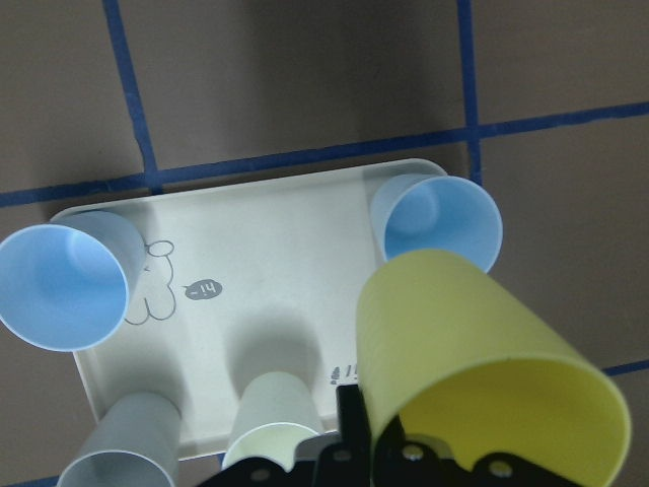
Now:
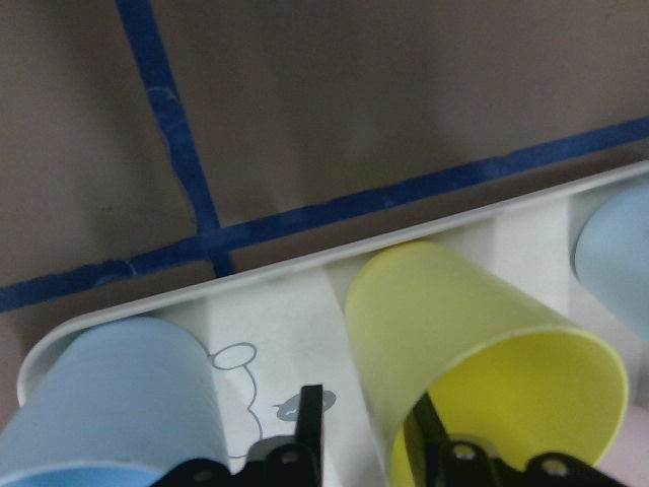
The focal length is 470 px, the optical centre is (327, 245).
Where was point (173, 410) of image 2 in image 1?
[108, 234]
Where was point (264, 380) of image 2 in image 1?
[177, 268]
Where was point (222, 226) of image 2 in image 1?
[158, 169]
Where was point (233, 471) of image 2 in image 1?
[156, 329]
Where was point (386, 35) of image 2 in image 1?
[250, 75]
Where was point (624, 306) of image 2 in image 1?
[376, 233]
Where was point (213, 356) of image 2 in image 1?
[148, 246]
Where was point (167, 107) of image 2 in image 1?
[134, 102]
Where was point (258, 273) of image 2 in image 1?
[174, 195]
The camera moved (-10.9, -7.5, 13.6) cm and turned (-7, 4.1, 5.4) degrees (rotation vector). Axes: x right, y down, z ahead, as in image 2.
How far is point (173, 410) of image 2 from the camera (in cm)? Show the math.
Same point in image 1: (108, 234)
Lens distortion: small
With the camera's turn undone = (108, 234) rotated by (7, -4.1, -5.4) degrees = (61, 198)
Shift in y = 198 − 410 = -212 px
Pixels from centre = 198 − 245 = -47 px
Depth = (focal length × move down − pixels from centre × move ahead) ÷ shift = (470 × (-7.5) − (-47) × 13.6) ÷ (-212) = (-3525 − (-639.2)) ÷ (-212) = -2885.8 ÷ (-212) = 13.6 cm
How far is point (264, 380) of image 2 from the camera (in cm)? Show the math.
Same point in image 1: (177, 268)
Lens distortion: small
With the camera's turn undone = (177, 268) rotated by (7, -4.1, -5.4) degrees = (139, 226)
Shift in y = 226 − 380 = -154 px
Pixels from centre = 226 − 245 = -19 px
Depth = (focal length × move down − pixels from centre × move ahead) ÷ shift = (470 × (-7.5) − (-19) × 13.6) ÷ (-154) = (-3525 − (-258.4)) ÷ (-154) = -3266.6 ÷ (-154) = 21.2 cm
